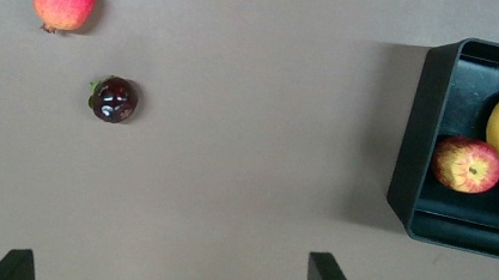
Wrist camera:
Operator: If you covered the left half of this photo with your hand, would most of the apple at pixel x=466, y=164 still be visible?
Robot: yes
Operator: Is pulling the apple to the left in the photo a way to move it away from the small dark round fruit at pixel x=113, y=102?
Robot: no
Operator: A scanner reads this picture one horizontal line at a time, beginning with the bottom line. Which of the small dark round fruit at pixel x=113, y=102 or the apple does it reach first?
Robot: the apple
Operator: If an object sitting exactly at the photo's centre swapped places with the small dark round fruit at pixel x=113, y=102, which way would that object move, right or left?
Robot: left
